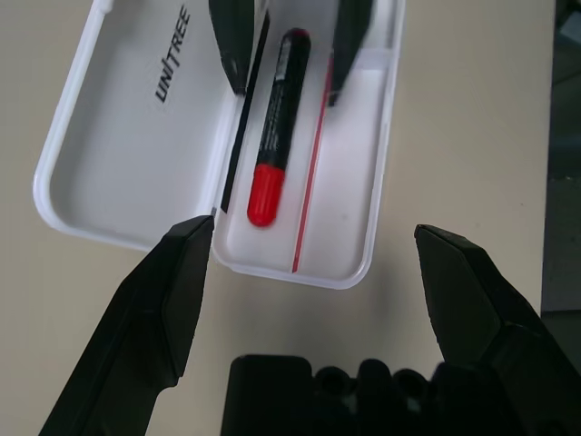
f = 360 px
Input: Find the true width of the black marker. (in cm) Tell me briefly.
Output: Somewhere near 1.7 centimeters.
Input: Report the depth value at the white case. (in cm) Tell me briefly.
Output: Roughly 19.5 centimeters.
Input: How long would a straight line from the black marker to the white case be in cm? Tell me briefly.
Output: Estimated: 8.2 centimeters.
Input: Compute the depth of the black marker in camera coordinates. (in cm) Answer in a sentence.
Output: Its depth is about 20.8 centimeters.
